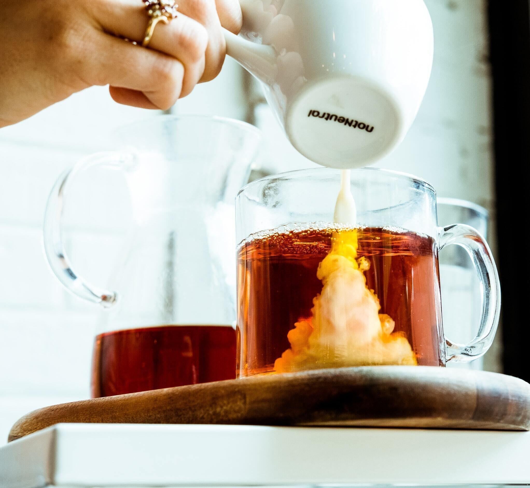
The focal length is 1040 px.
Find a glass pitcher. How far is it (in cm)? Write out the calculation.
Position in the image: (167, 253)
Opposite edges: (146, 389), (186, 117)
Size in the image = sqrt((186 - 146)**2 + (389 - 117)**2) = 275 px
Physical size ~ 14.5 cm
Depth = focal length * physical size / size in the image = 1040 * 14.5 / 275 = 54.8 cm
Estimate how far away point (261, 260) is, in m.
0.452
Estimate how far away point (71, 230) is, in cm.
72.0
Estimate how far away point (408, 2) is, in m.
0.432
